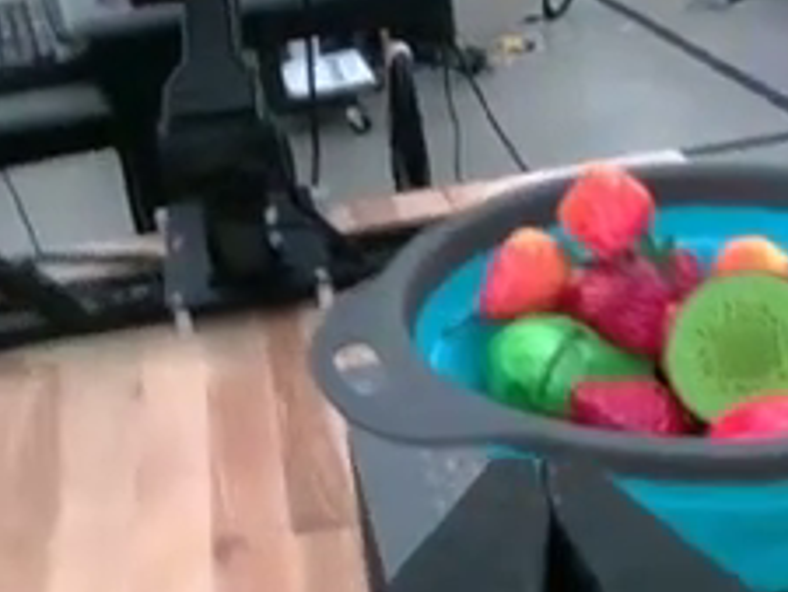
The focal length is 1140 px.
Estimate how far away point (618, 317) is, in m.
0.385
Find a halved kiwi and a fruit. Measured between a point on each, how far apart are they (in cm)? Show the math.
Halved kiwi: at (747, 341), depth ≈ 35.1 cm
Fruit: at (527, 271), depth ≈ 39.6 cm
Difference across the image ≈ 6.8 cm
Depth difference = 39.6 - 35.1 = 4.5 cm
Total distance = sqrt(difference across the image^2 + depth difference^2) = sqrt(6.8^2 + 4.5^2) = 8.2 cm
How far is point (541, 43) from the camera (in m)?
4.760
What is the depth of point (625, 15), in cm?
504.4
